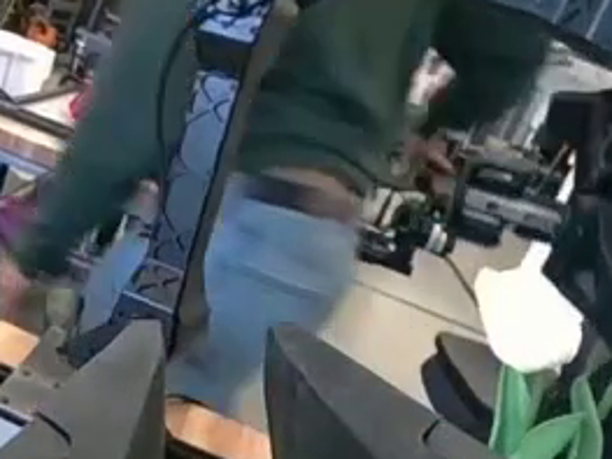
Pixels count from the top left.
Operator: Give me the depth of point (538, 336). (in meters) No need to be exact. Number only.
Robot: 0.34
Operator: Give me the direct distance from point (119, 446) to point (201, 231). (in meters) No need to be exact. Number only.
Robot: 0.48
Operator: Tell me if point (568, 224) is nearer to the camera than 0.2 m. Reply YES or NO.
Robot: NO.
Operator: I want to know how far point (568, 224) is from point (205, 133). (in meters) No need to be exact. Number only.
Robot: 0.24
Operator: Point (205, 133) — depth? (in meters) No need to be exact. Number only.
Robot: 0.53
